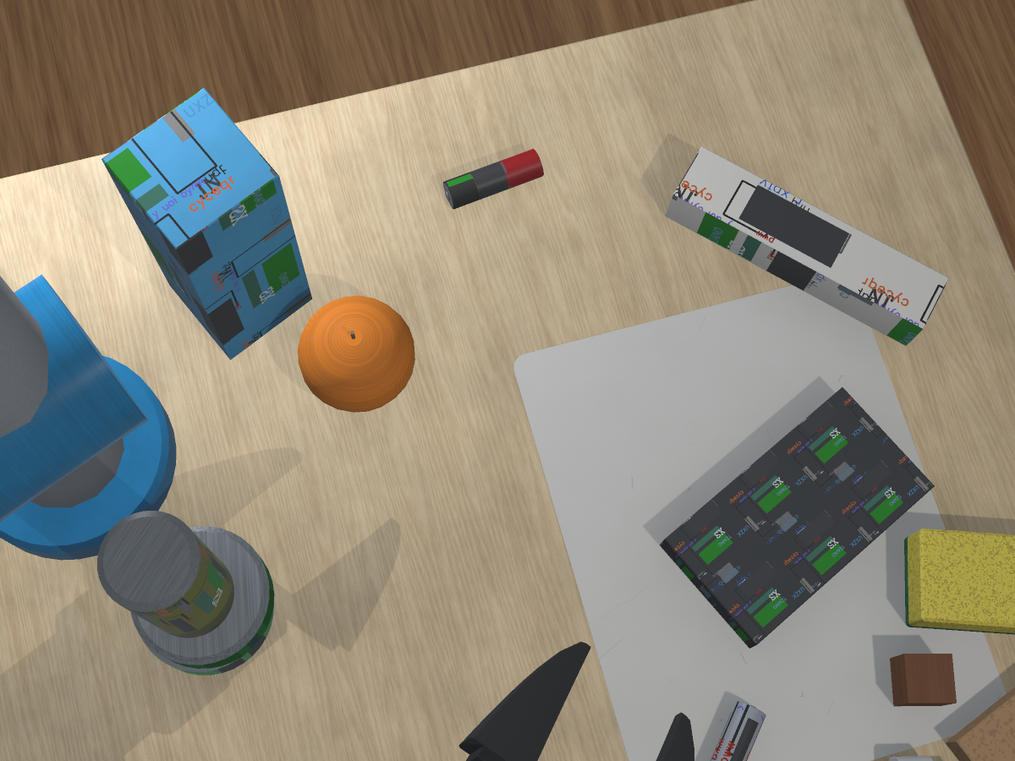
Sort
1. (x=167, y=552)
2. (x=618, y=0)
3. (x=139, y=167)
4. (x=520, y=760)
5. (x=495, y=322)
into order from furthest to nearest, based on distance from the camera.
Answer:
(x=618, y=0) → (x=495, y=322) → (x=139, y=167) → (x=167, y=552) → (x=520, y=760)

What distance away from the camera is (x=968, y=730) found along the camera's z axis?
91.0cm

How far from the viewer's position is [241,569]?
34.13 inches

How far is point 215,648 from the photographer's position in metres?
0.853

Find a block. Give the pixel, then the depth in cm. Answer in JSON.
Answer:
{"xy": [923, 680], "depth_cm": 90.3}

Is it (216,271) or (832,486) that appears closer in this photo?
(216,271)

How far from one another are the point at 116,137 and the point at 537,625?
108.9cm

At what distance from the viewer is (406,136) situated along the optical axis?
40.58 inches

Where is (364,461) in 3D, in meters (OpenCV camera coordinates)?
(-0.097, 0.055, 0.961)

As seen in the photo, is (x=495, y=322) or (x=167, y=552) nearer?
(x=167, y=552)

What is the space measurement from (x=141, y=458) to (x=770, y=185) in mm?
466

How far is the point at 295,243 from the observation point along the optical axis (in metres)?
0.891

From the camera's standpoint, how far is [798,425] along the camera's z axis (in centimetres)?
95.4

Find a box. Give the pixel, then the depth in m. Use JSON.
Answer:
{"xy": [796, 517], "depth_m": 0.936}

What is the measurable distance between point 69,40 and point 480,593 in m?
1.178

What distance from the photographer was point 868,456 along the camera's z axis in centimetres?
95.0

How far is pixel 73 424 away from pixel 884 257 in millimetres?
548

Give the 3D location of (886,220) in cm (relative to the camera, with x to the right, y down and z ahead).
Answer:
(27.5, -11.7, 102.8)

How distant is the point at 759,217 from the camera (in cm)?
98.0
